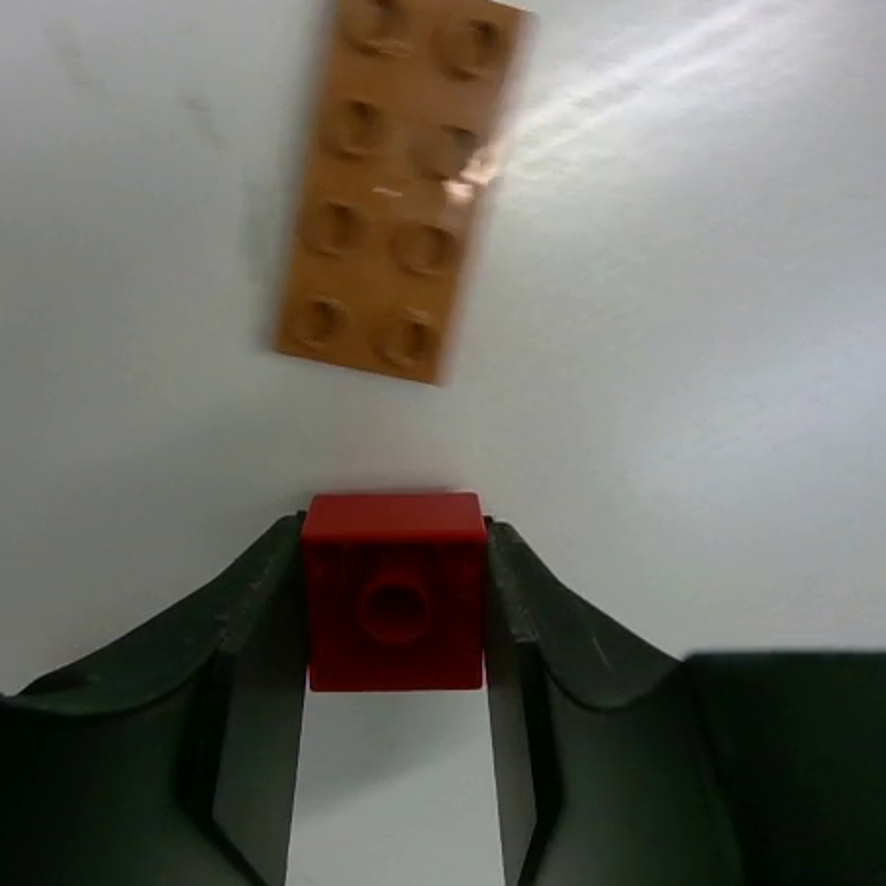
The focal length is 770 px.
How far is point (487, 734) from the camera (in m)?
0.176
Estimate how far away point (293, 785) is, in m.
0.121
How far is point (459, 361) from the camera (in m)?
0.149
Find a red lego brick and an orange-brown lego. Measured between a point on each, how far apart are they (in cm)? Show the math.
Red lego brick: at (393, 561), depth ≈ 13.2 cm
Orange-brown lego: at (418, 59), depth ≈ 12.8 cm
Offset across the image ≈ 8.4 cm
Depth offset = 13.2 - 12.8 = 0.4 cm
Distance = sqrt(offset across the image^2 + depth offset^2) = sqrt(8.4^2 + 0.4^2) = 8.4 cm
